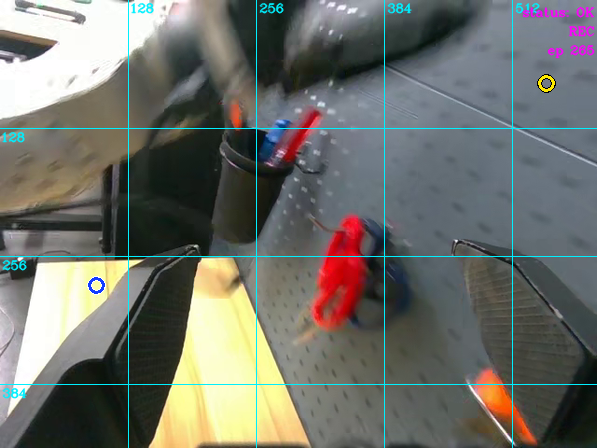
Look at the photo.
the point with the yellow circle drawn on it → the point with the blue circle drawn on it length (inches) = 23
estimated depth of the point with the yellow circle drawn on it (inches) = 8
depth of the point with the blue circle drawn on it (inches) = 21
